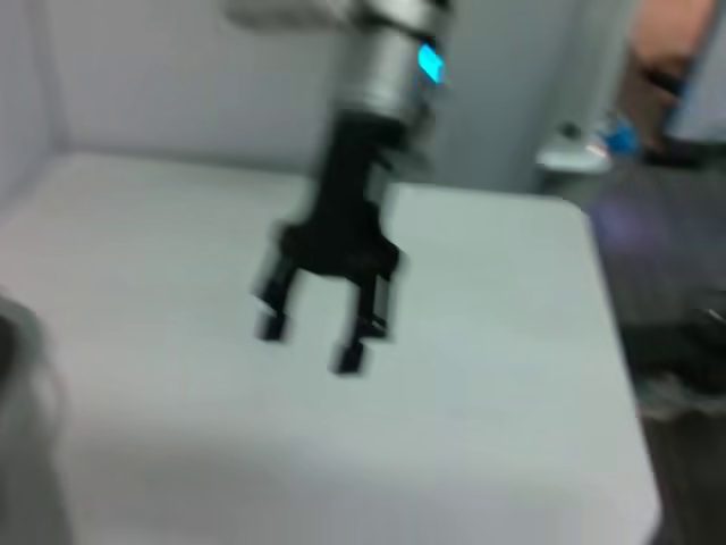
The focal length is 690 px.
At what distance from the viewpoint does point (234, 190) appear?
0.742m

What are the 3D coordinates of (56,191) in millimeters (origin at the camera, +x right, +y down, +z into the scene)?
(-311, -89, 723)

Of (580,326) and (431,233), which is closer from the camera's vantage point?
(580,326)

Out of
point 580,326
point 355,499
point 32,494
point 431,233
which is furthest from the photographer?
point 431,233

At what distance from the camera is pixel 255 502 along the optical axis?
450mm

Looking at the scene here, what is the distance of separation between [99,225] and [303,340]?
10.11 inches

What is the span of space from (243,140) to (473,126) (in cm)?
26.4

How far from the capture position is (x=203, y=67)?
0.721 metres

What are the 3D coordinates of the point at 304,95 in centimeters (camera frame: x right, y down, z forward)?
(-5.4, -19.2, 73.4)

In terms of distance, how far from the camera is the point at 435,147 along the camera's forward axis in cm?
78.2

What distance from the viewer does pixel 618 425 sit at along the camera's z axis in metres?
0.516

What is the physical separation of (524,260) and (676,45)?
9.023ft

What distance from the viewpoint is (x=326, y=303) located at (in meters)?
0.605

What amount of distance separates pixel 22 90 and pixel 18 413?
20.26 inches

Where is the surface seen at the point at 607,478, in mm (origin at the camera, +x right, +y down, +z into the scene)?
(173, 138, 480)

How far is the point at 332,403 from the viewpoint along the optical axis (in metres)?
0.518

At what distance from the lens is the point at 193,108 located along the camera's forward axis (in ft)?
2.458

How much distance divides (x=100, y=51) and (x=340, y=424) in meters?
0.472

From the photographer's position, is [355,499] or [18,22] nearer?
[355,499]

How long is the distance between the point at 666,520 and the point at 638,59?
2145mm

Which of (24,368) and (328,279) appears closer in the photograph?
(24,368)

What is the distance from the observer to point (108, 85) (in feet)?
2.421

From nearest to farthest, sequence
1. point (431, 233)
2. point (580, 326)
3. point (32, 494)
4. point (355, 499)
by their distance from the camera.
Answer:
point (32, 494), point (355, 499), point (580, 326), point (431, 233)
